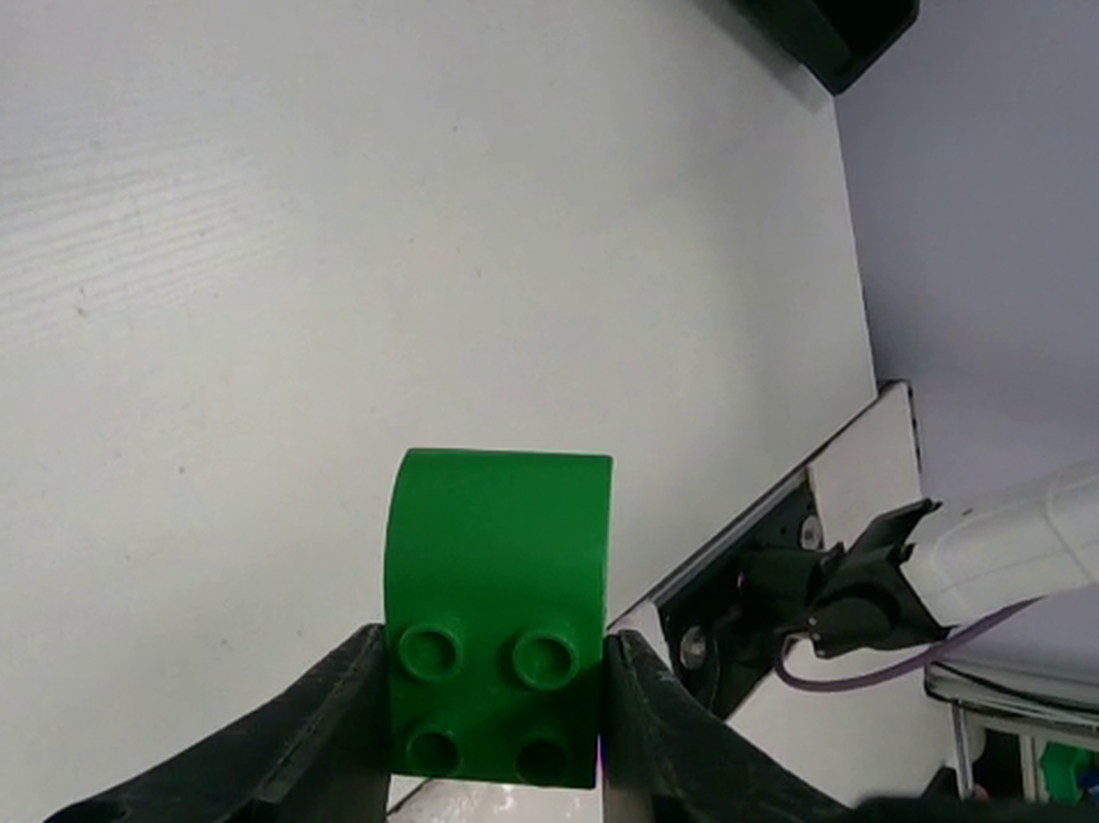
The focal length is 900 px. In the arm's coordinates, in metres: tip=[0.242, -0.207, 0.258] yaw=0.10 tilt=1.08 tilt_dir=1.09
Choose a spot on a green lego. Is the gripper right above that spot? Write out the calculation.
Green lego: pixel (500, 536)
Where the gripper would land: (27, 565)
Gap right in the picture ≈ -0.016 m (as if seen from straight overhead; perspective puts the point's pixel right of the landing spot)
Gap up in the picture ≈ 0.020 m
Picture right, in the arm's axes = (cos(yaw), sin(yaw)) = (cos(0.10), sin(0.10)) = (0.995, 0.100)
Picture up, in the arm's axes = (-sin(yaw), cos(yaw)) = (-0.100, 0.995)
Move = gap right · picture right + gap up · picture up = -0.016 · (0.995, 0.100) + 0.020 · (-0.100, 0.995) = (-0.018, 0.018) m
New position = tip + move = (0.242, -0.207) + (-0.018, 0.018) = (0.224, -0.189) m
Length of the move = √((-0.018)² + 0.018²) = 0.025 m
Lined up (within 0.02 m)? 0.025 ≥ 0.02, so no
